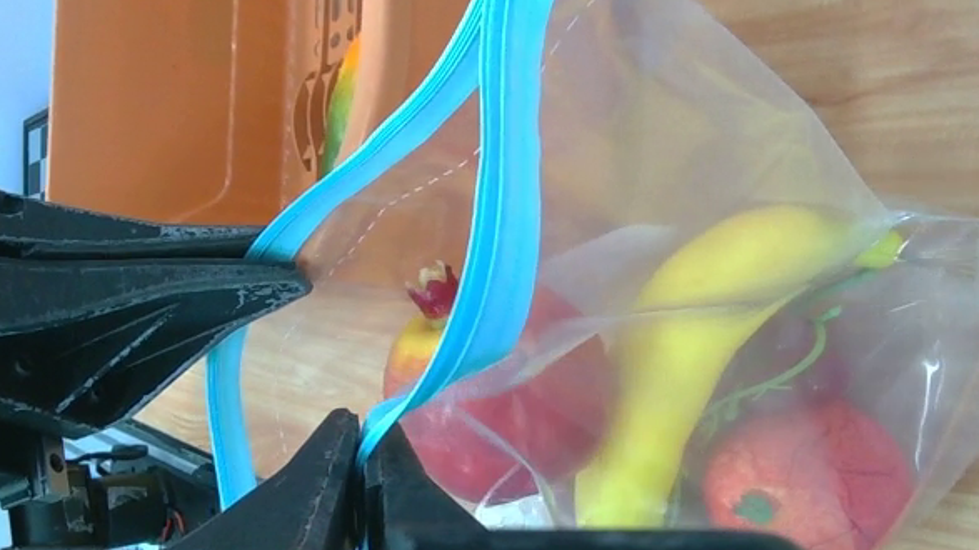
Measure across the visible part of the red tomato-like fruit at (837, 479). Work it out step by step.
True size ≈ 6.9 cm
Edges: (720, 444), (907, 501)
Apparent size = √((907 - 720)² + (501 - 444)²) = 195 px
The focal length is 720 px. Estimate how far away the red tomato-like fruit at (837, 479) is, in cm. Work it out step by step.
Depth = focal length × true size / apparent size = 720 × 6.9 / 195 = 25.5 cm
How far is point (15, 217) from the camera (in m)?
0.173
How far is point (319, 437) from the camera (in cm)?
13.2
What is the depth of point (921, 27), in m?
0.259
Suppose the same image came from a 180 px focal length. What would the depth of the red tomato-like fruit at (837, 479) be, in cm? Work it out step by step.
Depth = focal length × true size / apparent size = 180 × 6.9 / 195 = 6.4 cm
